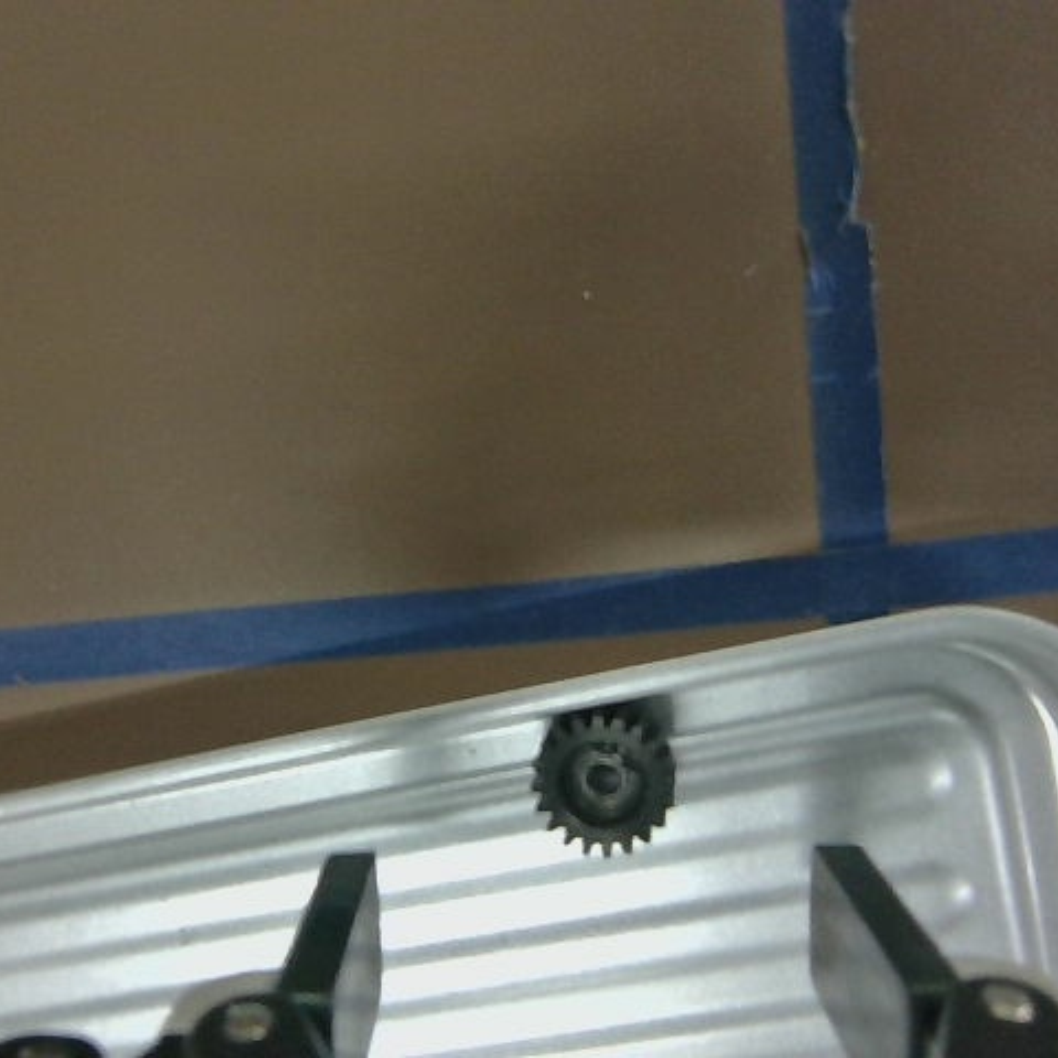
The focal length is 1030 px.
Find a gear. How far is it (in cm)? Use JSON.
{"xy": [607, 770], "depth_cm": 15.8}
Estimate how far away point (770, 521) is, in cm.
15.5
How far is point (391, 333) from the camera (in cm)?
15.7
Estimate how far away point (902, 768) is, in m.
0.158
